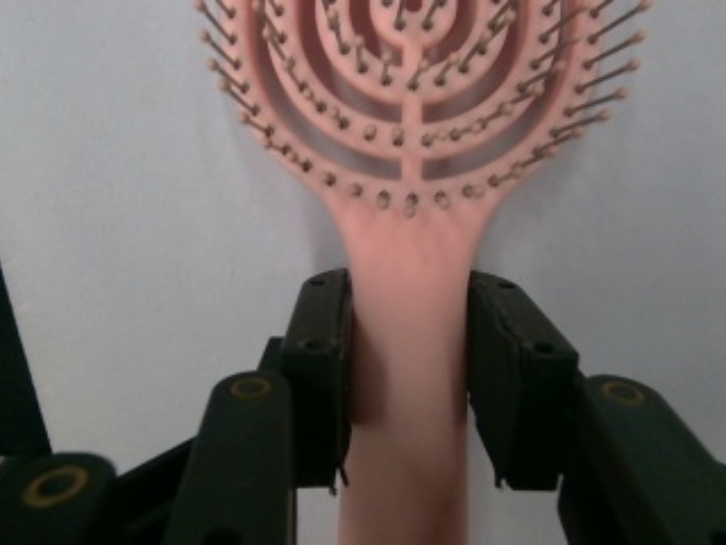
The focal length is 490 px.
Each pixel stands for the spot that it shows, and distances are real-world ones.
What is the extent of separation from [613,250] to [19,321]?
132 millimetres

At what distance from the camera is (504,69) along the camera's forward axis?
0.07m

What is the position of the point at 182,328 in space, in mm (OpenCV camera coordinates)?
(-40, 12, 108)

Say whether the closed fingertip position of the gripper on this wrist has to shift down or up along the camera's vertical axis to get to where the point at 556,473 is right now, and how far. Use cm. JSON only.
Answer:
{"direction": "down", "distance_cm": 2.2}

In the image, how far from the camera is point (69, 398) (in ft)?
0.37

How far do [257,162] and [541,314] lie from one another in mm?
62

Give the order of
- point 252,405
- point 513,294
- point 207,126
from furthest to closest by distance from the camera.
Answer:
point 207,126
point 513,294
point 252,405

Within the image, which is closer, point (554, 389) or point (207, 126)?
point (554, 389)

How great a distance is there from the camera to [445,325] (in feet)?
0.27

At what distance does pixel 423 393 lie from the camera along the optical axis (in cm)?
8.2

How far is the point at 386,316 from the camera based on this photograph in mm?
80

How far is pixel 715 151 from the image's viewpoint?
0.10 metres

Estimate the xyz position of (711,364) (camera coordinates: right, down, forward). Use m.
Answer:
(0.077, 0.020, 0.109)

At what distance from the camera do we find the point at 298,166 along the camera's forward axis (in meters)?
0.08

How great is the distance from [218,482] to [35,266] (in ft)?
0.28

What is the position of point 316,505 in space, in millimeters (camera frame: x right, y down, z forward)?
(-10, 48, 101)

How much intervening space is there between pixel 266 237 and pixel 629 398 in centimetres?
7.3

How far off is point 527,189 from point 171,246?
76 mm

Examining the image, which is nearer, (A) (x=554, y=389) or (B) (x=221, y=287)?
(A) (x=554, y=389)

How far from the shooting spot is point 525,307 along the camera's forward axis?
7.7 cm

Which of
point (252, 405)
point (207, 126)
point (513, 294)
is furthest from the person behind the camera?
point (207, 126)

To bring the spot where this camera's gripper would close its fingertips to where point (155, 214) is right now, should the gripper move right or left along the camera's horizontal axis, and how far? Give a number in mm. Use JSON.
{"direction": "left", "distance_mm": 52}

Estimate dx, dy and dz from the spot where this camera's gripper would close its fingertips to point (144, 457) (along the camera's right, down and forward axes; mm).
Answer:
(-58, 36, 1)

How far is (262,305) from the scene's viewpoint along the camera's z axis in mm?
108

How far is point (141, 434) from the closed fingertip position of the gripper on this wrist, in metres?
0.07
